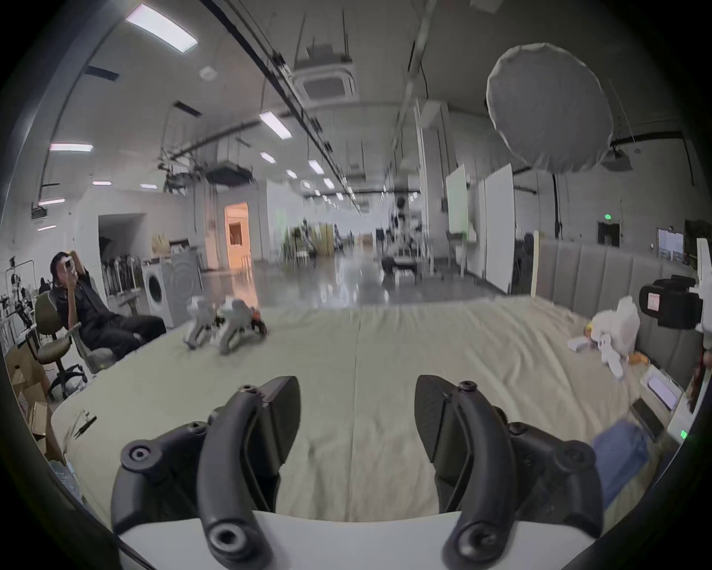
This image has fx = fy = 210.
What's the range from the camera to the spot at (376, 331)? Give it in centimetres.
76.7
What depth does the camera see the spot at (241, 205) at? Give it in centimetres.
633.1
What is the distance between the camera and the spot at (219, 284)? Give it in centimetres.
438.9
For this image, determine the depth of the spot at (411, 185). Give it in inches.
268.0
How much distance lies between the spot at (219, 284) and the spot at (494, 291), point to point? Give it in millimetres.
5659
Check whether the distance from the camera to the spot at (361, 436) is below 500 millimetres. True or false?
true
